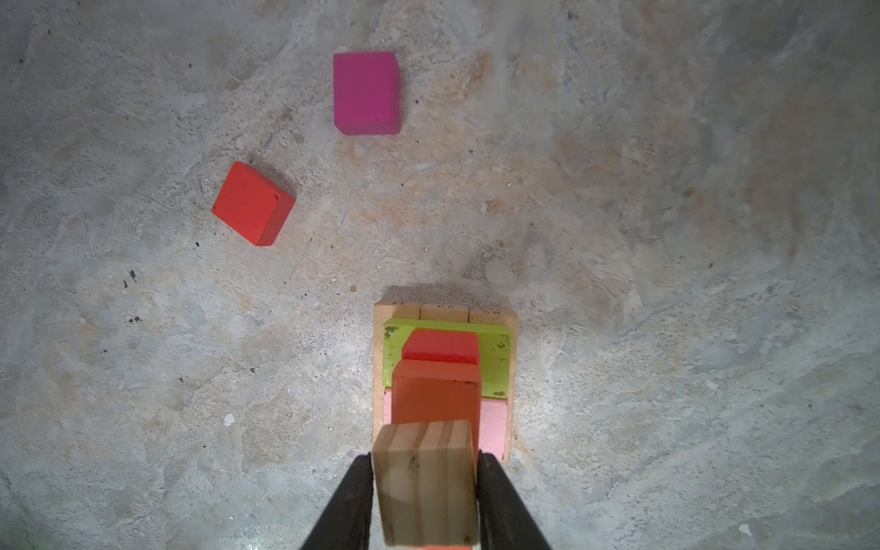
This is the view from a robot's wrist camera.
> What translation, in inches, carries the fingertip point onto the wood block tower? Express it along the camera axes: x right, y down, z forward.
(1.3, -0.8, 1.9)
